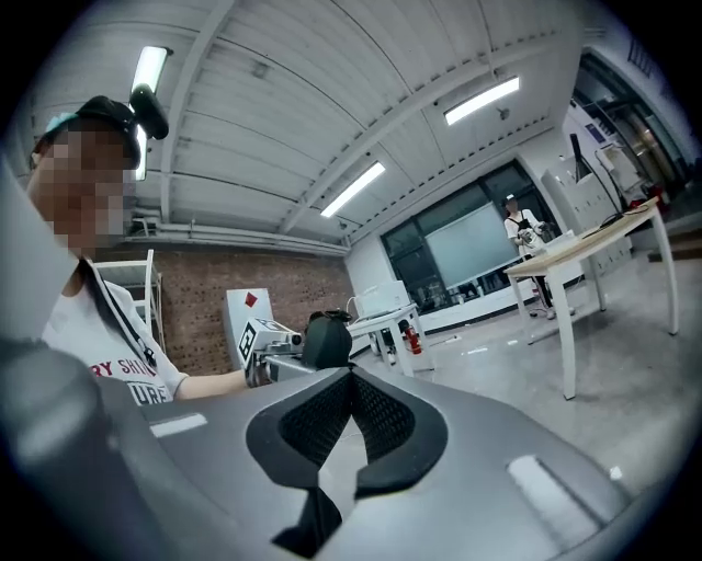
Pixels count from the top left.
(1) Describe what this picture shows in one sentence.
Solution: A fisheye view from a gripper shows a room with a brick wall and white tables, a person in a cap and white T-shirt close by on the left, and another person standing in the background.
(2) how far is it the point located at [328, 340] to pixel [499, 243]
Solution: Approx. 366 centimetres
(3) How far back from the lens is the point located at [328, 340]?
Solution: Approx. 19 centimetres
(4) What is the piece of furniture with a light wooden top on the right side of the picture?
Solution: A table with white legs
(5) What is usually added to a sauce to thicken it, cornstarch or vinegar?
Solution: Cornstarch
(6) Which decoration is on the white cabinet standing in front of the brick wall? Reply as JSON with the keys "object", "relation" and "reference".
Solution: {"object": "red diamond-shaped decoration", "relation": "on", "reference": "white cabinet"}
